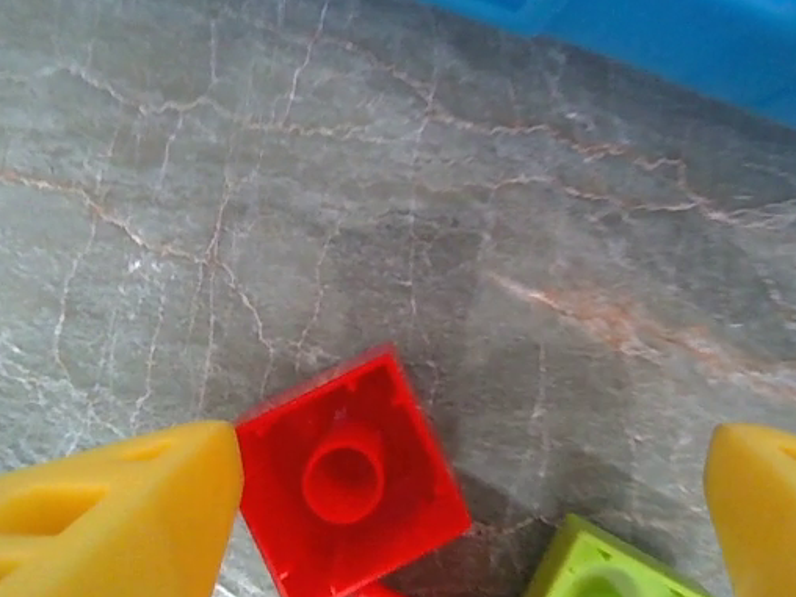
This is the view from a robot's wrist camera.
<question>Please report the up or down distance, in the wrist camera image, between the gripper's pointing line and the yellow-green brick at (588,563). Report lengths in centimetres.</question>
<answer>down 3.3 cm</answer>
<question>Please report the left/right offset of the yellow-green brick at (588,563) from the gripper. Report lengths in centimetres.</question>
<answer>right 2.1 cm</answer>
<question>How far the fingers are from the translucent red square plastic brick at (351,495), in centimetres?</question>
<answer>~2.4 cm</answer>
